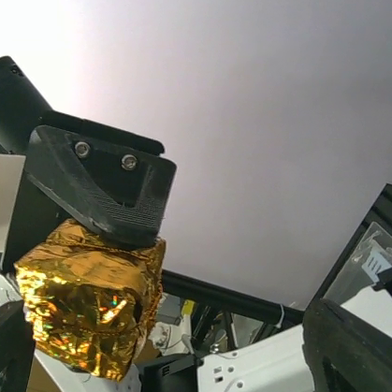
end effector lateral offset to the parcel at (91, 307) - Left: 1.8 cm
